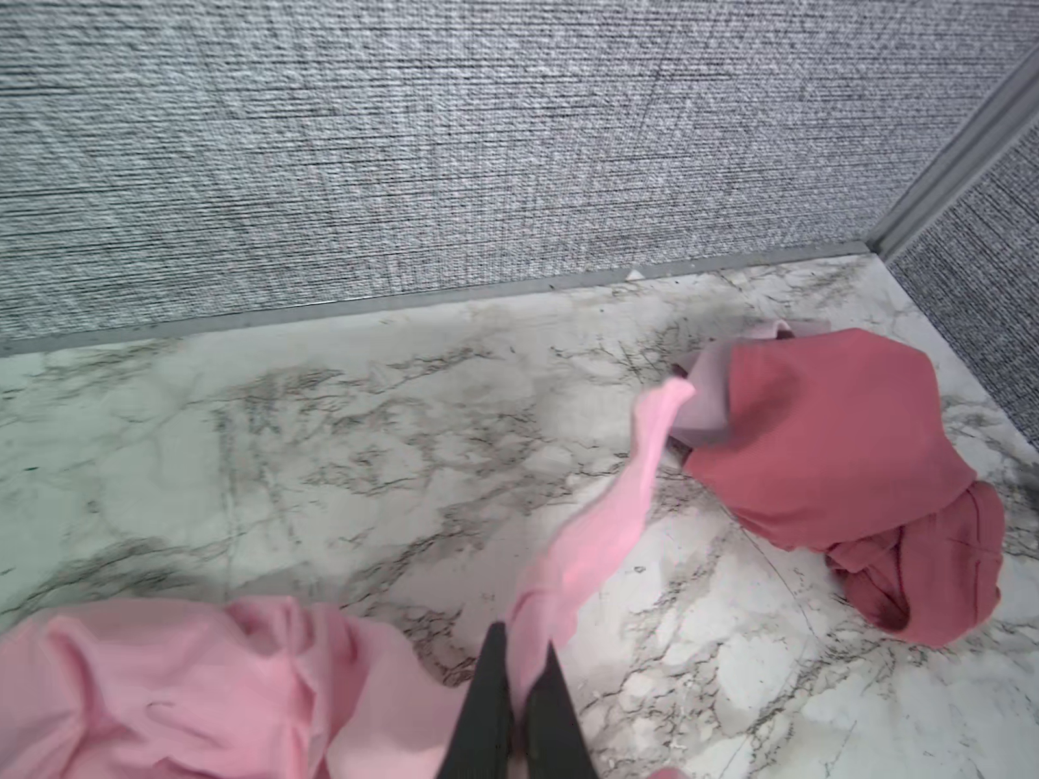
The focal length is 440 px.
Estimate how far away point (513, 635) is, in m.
0.087
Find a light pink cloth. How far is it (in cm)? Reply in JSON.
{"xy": [267, 688], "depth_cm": 26.4}
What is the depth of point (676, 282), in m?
0.503
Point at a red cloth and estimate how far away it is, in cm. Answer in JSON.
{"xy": [839, 472], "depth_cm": 30.8}
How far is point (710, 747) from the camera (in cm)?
29.7
